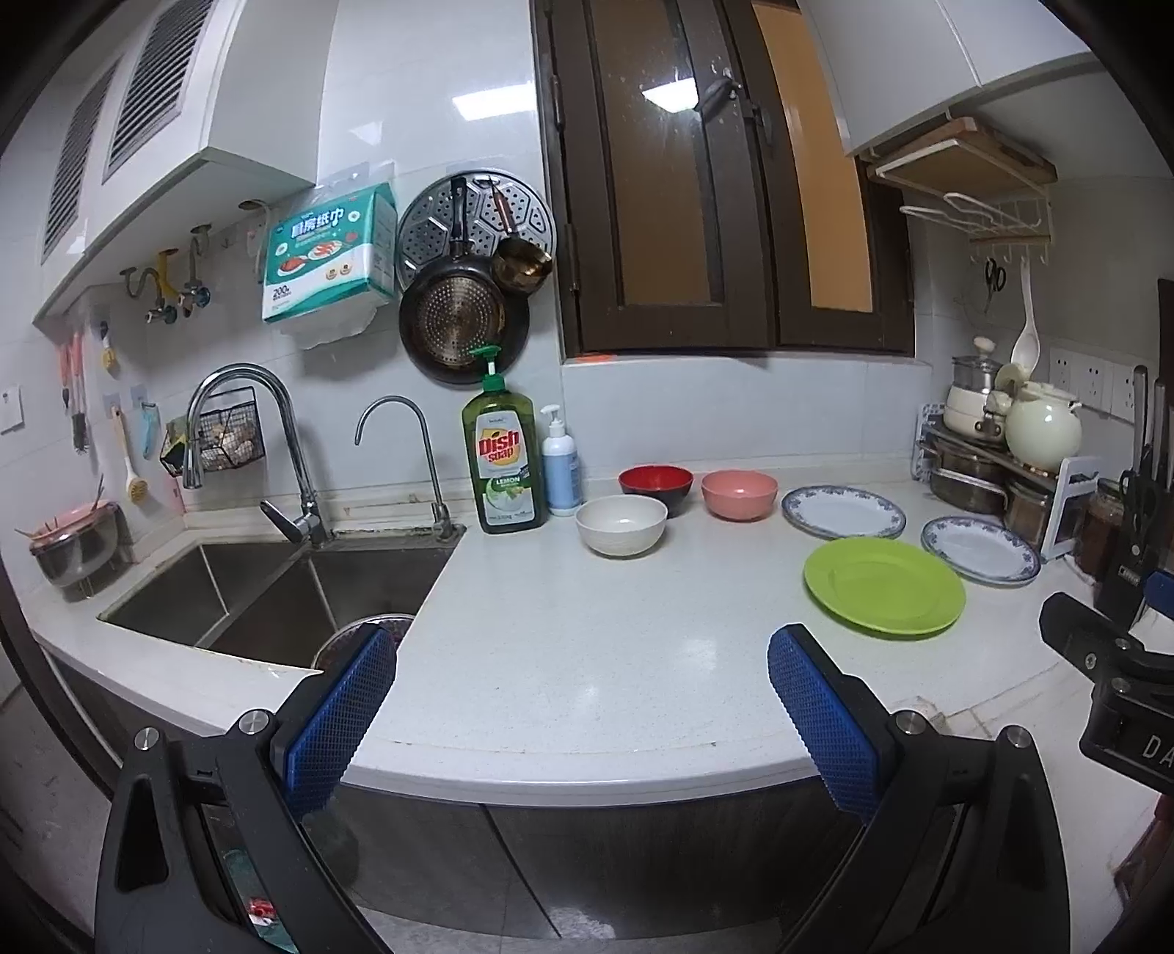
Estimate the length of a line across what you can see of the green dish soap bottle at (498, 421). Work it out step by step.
True span ≈ 28.7 cm
Edge pixels: (487, 345), (514, 530)
Span in pixels = √((514 − 487)² + (530 − 345)²) = 187 px
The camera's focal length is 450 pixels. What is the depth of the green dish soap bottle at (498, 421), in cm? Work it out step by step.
Depth = focal length × true span / span in pixels = 450 × 28.7 / 187 = 69.1 cm
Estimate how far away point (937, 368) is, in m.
0.678
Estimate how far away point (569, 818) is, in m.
0.309
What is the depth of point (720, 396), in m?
0.732
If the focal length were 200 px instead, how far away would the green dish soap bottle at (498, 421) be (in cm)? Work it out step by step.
Depth = focal length × true span / span in pixels = 200 × 28.7 / 187 = 30.7 cm
